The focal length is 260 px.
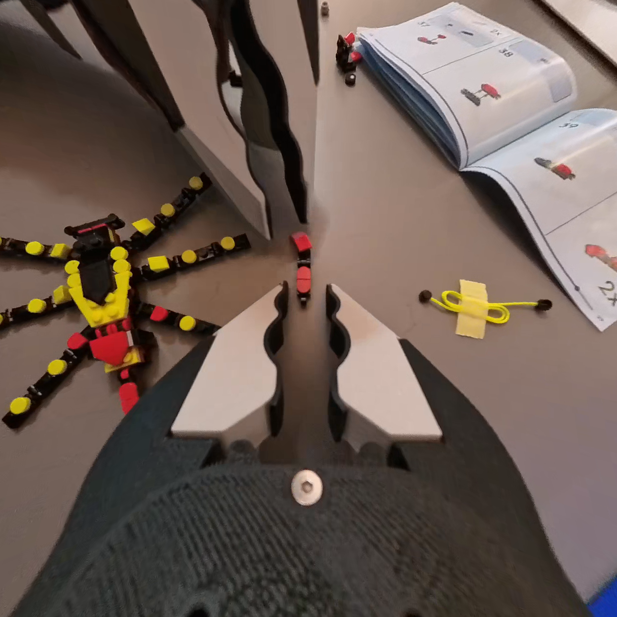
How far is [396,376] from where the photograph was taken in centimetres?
7.9

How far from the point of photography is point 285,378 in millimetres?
144

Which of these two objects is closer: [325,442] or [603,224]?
[325,442]

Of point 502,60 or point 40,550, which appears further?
point 502,60

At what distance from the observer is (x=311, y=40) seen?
11.8cm

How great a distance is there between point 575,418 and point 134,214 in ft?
0.932

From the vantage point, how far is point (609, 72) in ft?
0.652

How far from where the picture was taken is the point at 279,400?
0.240 feet

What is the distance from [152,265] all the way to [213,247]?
0.113 feet

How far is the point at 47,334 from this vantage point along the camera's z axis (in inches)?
5.87

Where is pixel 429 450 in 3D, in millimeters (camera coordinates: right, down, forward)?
(28, 33, 60)

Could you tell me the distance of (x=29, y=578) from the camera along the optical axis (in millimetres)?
121

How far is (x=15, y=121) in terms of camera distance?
0.186 metres

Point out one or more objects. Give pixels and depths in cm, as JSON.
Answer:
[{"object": "loose round stud", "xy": [350, 79], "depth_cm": 19.2}, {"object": "open instruction booklet", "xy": [501, 100], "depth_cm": 17.0}]

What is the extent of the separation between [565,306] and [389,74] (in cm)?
19.5

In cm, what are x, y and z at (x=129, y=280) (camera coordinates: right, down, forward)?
(-9.7, -1.5, 13.9)

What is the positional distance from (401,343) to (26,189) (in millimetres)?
253
